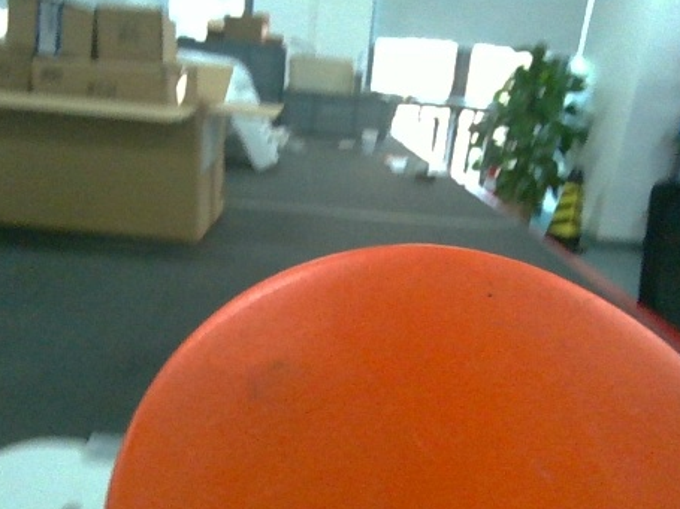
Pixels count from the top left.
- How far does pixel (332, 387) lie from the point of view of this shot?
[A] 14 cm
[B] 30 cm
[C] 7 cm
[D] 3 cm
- C
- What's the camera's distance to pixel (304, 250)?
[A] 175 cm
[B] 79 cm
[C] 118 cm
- C
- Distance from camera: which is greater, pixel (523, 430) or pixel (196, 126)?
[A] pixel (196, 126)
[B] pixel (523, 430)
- A
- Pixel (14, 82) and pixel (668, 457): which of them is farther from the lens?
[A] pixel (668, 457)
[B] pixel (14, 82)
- B
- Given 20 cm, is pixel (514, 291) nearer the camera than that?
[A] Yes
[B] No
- A
